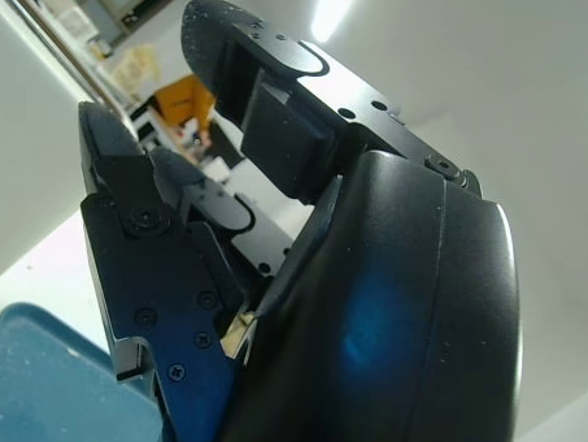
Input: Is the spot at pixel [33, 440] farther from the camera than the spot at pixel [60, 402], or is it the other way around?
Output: the spot at pixel [60, 402]
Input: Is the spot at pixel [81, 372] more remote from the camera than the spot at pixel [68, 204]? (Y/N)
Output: Y
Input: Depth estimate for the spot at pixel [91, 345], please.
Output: about 307 millimetres
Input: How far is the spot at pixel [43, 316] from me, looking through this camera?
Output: about 273 millimetres
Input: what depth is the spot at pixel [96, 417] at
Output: about 262 millimetres
